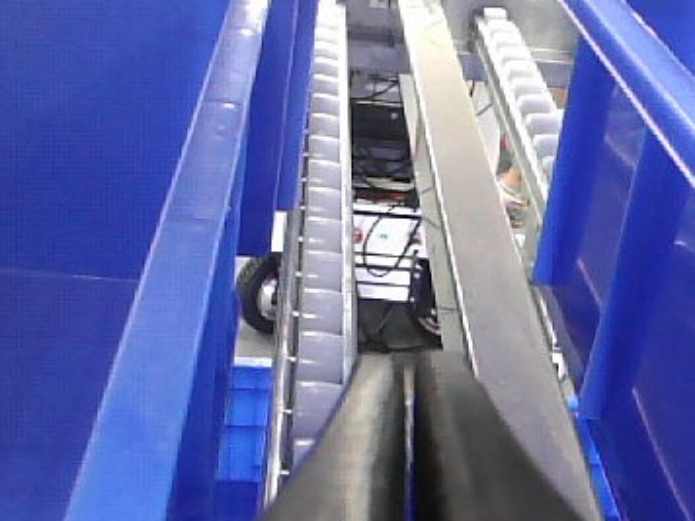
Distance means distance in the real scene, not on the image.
the point at (235, 73) distance from the point at (680, 350): 18.3 cm
the point at (576, 459) distance from viewpoint: 36.8 cm
camera depth of the point at (680, 350): 34.1 cm
farther object (the point at (424, 174) | the point at (235, 73)): The point at (424, 174)
